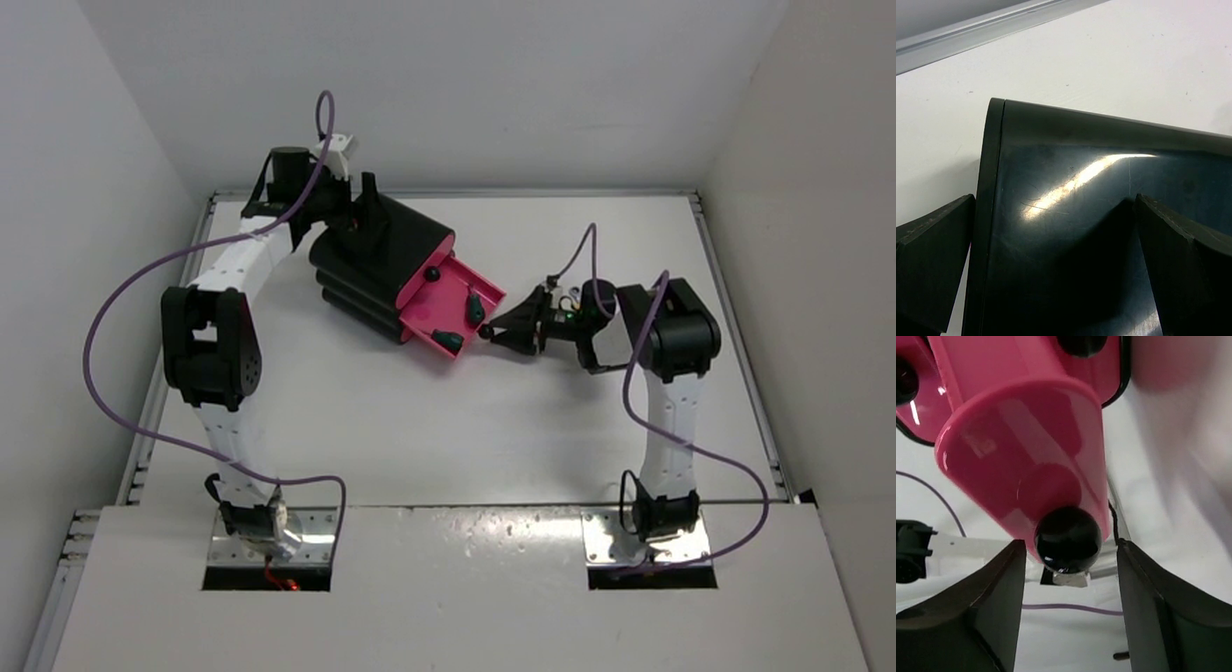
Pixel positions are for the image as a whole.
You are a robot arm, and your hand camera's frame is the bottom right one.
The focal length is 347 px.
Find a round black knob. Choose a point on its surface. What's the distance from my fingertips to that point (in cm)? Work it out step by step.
Where the fingertips would meet: pixel (1071, 547), depth ~ 14.9 cm
Round black knob: pixel (1068, 537), depth ~ 14.3 cm
Forward = object depth - fingertip depth = 14.3 - 14.9 = -0.6 cm
Right of the fingertips ~ -0.1 cm
Down from the fingertips ~ -0.5 cm
Total distance = sqrt(forward**2 + right**2 + down**2) = sqrt((-0.6)**2 + (-0.1)**2 + (-0.5)**2) = 0.8 cm
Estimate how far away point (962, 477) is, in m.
0.106
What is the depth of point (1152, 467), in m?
0.258
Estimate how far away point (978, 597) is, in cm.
8.4
